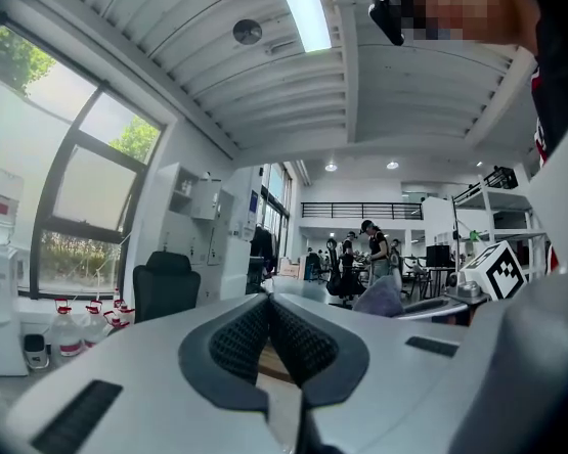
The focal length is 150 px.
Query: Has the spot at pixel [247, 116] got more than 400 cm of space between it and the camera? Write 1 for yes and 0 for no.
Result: 0
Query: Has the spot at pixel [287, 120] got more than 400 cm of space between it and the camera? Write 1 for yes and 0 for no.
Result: 0
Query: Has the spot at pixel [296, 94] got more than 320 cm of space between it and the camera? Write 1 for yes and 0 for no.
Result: 0
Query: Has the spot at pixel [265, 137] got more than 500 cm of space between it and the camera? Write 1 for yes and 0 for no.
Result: 0
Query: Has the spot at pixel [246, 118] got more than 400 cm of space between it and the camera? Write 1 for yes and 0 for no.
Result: 0
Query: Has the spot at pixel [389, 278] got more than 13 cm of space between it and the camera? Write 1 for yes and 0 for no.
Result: 1
